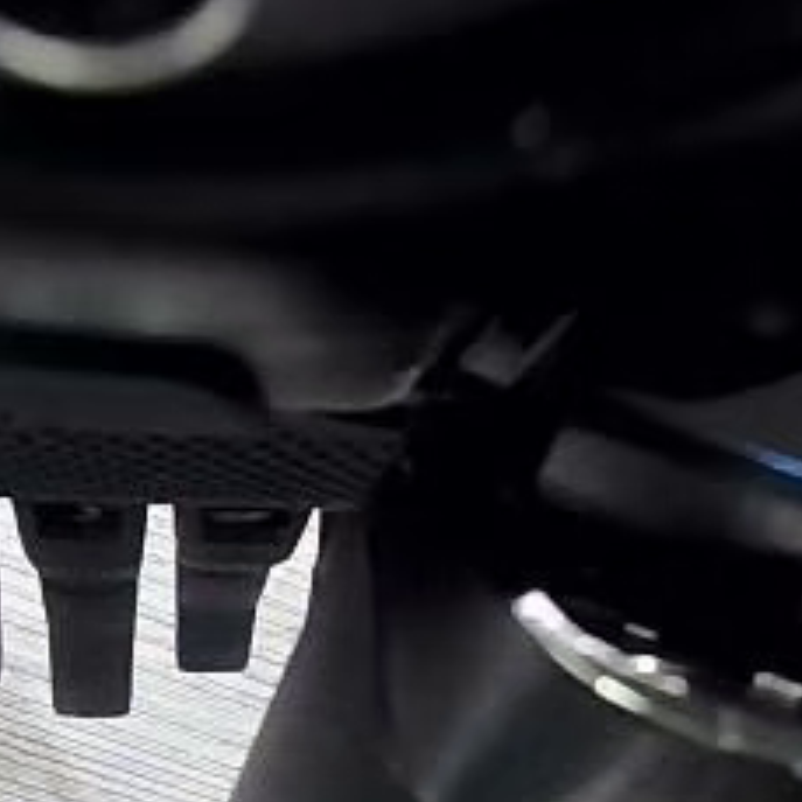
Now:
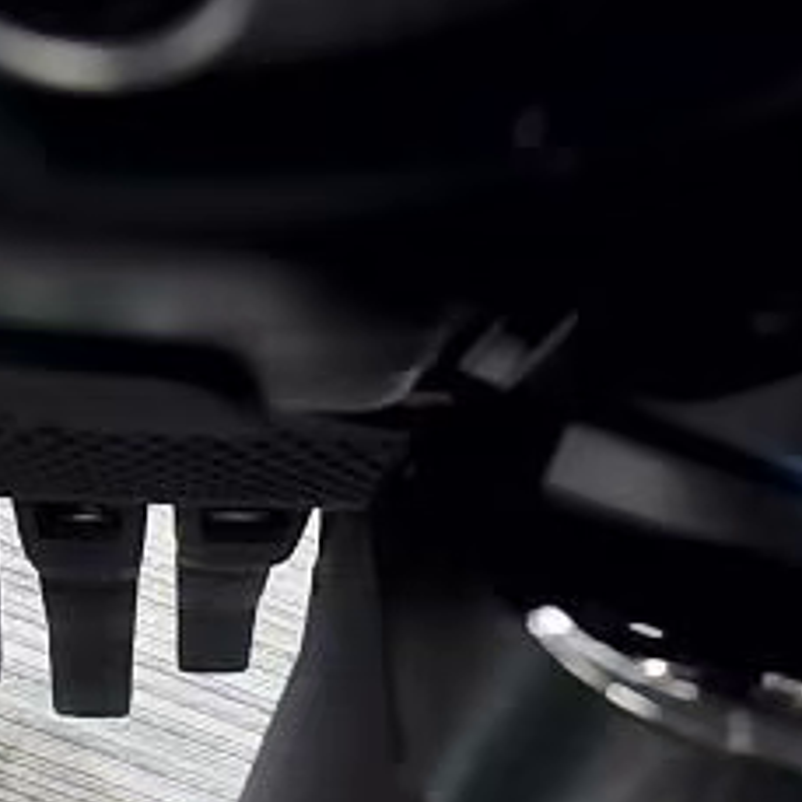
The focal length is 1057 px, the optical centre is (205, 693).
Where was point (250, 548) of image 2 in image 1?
on the gripper
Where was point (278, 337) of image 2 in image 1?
on the gripper
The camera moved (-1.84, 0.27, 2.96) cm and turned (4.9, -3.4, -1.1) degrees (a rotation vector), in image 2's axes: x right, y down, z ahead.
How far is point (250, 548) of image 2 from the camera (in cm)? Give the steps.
In image 1: it moves with the camera, so can't triangulate
Depth ≈ 11.9 cm
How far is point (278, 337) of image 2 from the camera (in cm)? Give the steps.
In image 1: it moves with the camera, so can't triangulate
Depth ≈ 6.2 cm
